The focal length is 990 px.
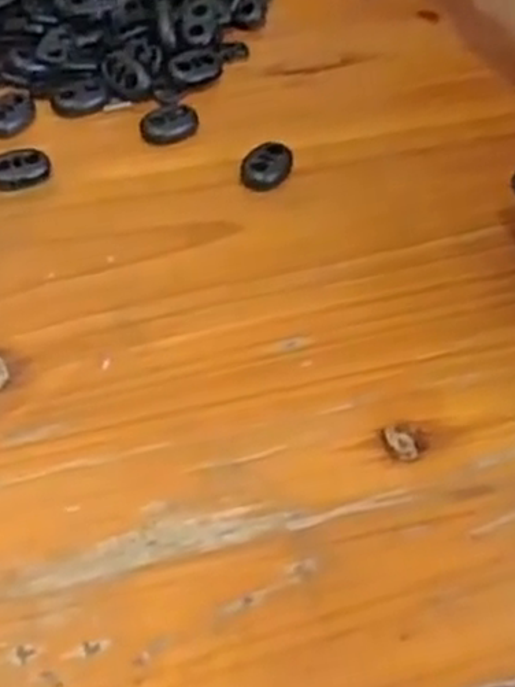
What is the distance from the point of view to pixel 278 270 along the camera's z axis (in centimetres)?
31.6

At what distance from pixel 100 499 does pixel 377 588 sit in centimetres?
7.4

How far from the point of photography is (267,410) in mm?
281

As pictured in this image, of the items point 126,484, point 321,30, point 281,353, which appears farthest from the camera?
point 321,30

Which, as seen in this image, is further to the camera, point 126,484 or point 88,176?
point 88,176

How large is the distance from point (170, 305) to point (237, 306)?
0.021 meters

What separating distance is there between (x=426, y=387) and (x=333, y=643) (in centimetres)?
8.2

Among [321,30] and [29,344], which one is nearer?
[29,344]

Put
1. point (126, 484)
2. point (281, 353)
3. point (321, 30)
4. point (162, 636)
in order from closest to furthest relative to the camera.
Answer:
point (162, 636)
point (126, 484)
point (281, 353)
point (321, 30)

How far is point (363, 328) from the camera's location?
30.4 cm

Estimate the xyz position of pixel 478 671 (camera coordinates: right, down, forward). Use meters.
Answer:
(0.051, 0.076, 0.241)

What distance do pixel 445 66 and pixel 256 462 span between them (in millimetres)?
201

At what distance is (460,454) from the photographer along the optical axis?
0.277 meters

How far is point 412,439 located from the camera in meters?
0.278

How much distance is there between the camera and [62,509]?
0.258m

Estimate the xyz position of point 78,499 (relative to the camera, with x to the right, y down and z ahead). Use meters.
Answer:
(-0.047, 0.041, 0.260)

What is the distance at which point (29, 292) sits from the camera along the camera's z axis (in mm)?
302

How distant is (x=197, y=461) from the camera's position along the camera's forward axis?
26.9cm

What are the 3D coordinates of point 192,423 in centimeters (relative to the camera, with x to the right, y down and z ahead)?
(-1.8, 2.2, 27.7)

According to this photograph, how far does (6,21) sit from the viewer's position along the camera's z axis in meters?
0.365

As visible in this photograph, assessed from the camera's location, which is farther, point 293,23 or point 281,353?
point 293,23

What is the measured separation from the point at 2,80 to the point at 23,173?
0.174ft

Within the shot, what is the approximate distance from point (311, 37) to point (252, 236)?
0.118 m
